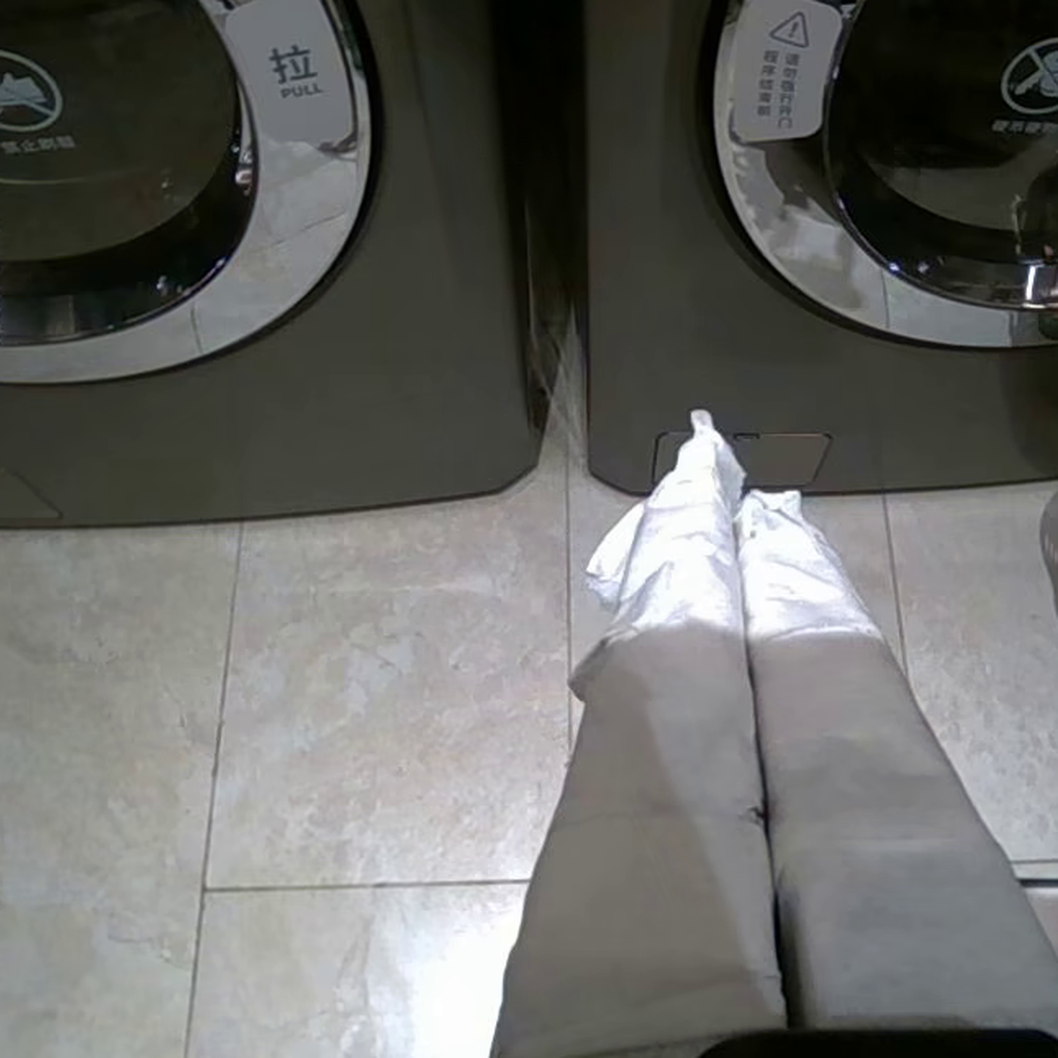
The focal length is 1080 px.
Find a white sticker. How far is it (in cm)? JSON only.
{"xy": [788, 27], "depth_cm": 57.4}
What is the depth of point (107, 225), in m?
0.707
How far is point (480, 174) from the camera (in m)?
0.709
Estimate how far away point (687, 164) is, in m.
0.679
